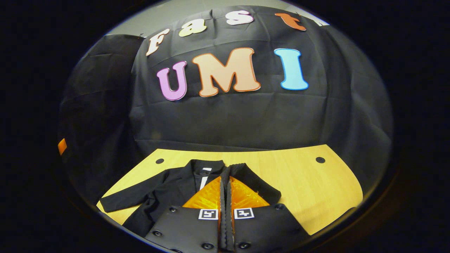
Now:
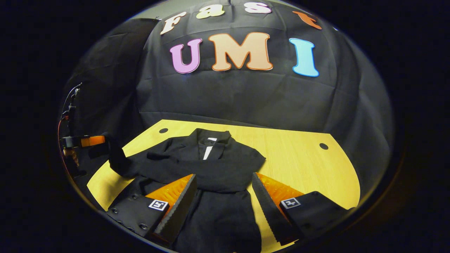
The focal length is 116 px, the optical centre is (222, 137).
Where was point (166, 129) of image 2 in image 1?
[162, 159]
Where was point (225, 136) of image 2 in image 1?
[218, 166]
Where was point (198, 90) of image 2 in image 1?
[189, 117]
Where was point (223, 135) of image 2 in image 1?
[217, 165]
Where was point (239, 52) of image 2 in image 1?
[224, 74]
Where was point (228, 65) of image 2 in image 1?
[215, 90]
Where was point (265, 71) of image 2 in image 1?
[253, 91]
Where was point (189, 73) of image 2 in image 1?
[178, 100]
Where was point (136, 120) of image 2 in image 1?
[133, 148]
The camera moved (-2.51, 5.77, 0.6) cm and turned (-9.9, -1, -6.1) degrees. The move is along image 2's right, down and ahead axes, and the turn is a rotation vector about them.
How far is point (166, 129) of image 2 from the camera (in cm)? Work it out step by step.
Same point in image 1: (162, 159)
Lens distortion: too large to triangulate
Depth by eye ≈ 63.5 cm
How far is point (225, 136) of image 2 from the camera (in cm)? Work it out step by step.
Same point in image 1: (218, 166)
Lens distortion: small
Without the rotation = (218, 166) rotated by (9.9, 1, 6.1) degrees = (218, 145)
Disparity in y = 145 - 136 = 9 px, too small to triangulate
Depth by eye ≈ 48.0 cm
